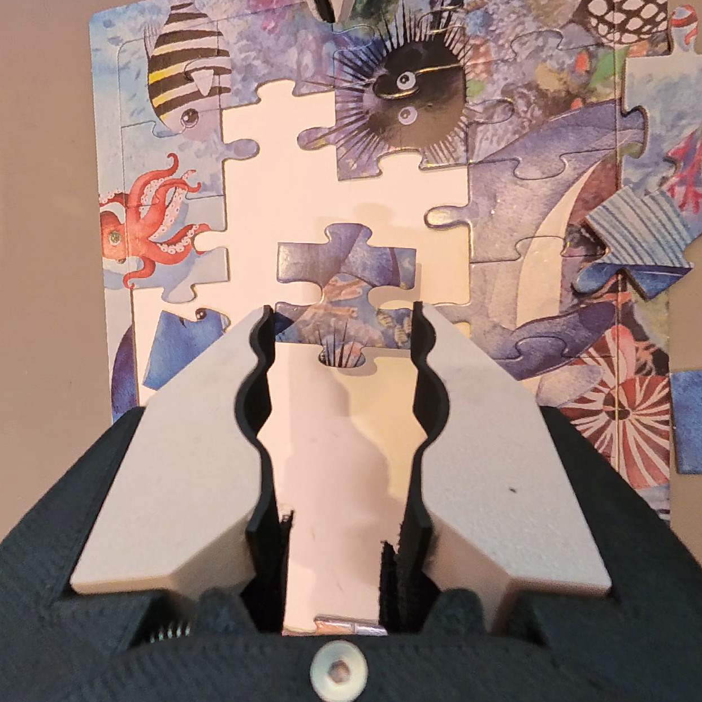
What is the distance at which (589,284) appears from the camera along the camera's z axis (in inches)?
5.92

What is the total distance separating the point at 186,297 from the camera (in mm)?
189

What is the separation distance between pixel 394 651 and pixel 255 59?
201 millimetres

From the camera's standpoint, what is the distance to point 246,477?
7.6 cm

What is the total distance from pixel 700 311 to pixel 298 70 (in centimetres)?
16.6

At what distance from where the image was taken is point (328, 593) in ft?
0.592

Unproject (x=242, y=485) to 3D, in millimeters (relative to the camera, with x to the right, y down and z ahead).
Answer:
(-18, 23, 75)

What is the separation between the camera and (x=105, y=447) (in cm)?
8.1

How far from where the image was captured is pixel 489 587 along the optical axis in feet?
0.208

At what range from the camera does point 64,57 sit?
0.199 metres

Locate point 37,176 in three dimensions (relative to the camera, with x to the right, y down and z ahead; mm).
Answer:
(-143, -79, 204)

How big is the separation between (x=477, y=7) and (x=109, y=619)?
0.657ft

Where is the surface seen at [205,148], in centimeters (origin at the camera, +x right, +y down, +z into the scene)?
(-6.0, -8.2, 18.5)

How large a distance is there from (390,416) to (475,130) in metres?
0.107

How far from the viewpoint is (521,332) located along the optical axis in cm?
16.1

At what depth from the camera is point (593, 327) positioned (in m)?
0.156
